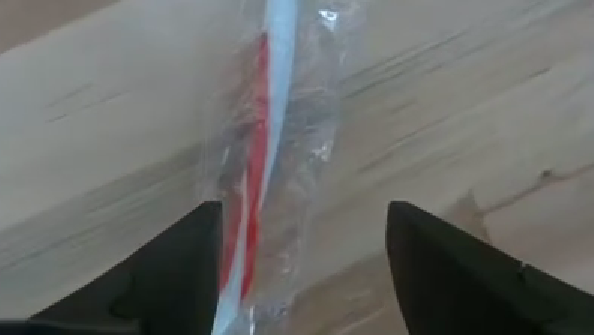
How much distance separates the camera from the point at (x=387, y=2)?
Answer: 13.5 cm
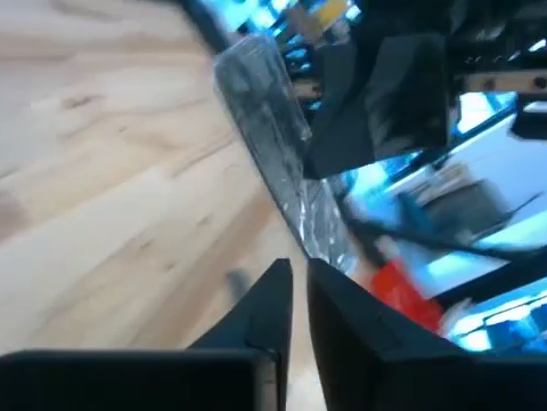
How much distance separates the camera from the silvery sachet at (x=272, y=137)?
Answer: 15.1 cm
